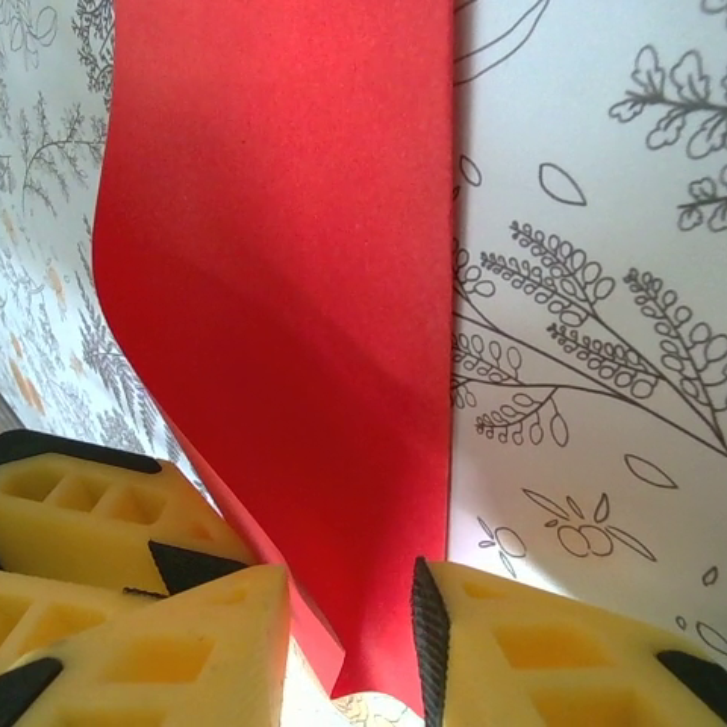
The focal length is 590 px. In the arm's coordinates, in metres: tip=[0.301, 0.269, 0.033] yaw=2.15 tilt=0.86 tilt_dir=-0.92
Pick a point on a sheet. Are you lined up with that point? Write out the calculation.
Sheet: pixel (299, 273)
Going straight down, the gripper lands at: (449, 521)
Gap right in the picture: about -0.037 m
Gap up in the picture: about 0.038 m
Picture right, in the arm's axes = (cos(yaw), sin(yaw)) = (cos(2.15), sin(2.15)) = (-0.547, 0.837)
Picture up, in the arm's axes = (-sin(yaw), cos(yaw)) = (-0.837, -0.547)
Move = gap right * picture right + gap up * picture up = -0.037 * (-0.547, 0.837) + 0.038 * (-0.837, -0.547) = (-0.012, -0.052) m
New position = tip + move = (0.301, 0.269) + (-0.012, -0.052) = (0.289, 0.217) m
Length of the move = sqrt((-0.012)^2 + (-0.052)^2) = 0.053 m
Lined up (within 0.02 m)? 0.053 >= 0.02, so no
